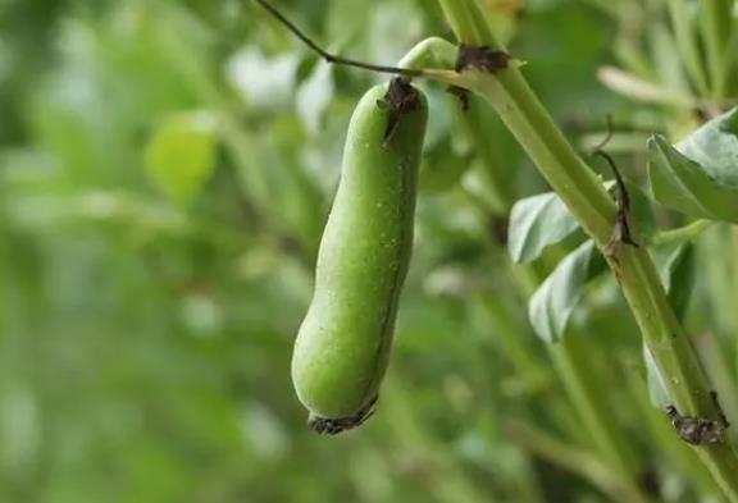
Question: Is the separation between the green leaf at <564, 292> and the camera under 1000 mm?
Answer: yes

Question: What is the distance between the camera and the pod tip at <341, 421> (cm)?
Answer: 56.1

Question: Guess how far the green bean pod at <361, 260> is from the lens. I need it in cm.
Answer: 54.8

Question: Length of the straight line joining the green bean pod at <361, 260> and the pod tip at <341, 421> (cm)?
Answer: 4.0

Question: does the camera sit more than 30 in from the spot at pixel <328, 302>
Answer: no

